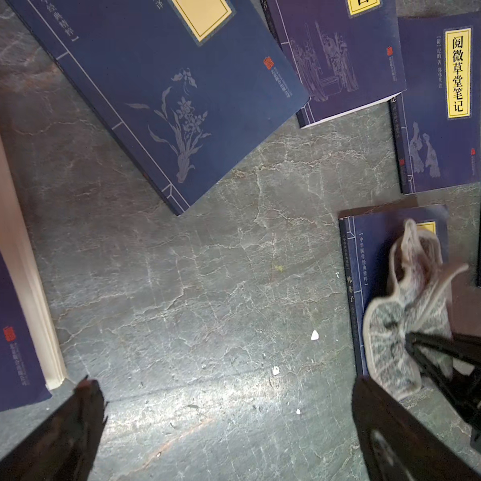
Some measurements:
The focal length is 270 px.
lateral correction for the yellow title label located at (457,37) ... right
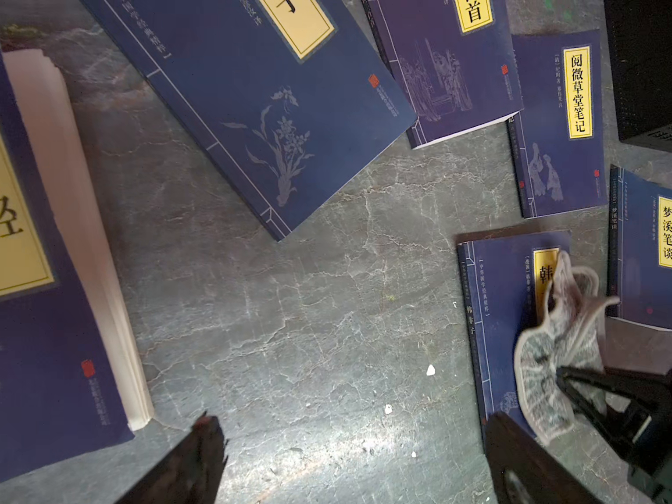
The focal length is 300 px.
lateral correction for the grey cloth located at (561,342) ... right
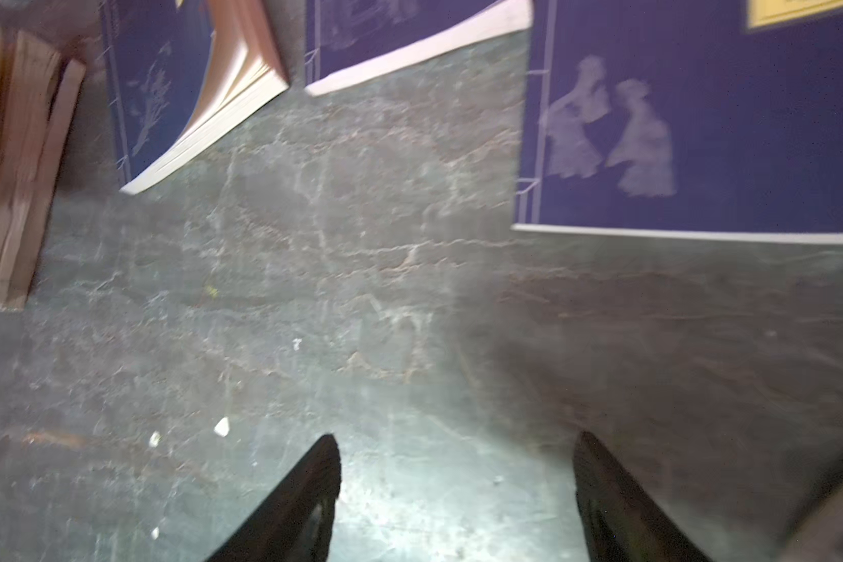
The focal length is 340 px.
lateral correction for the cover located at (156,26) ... left
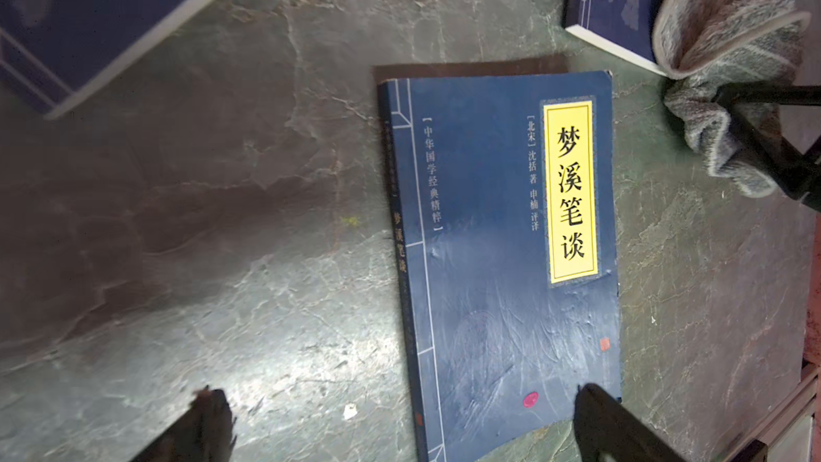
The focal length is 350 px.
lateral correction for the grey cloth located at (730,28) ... right
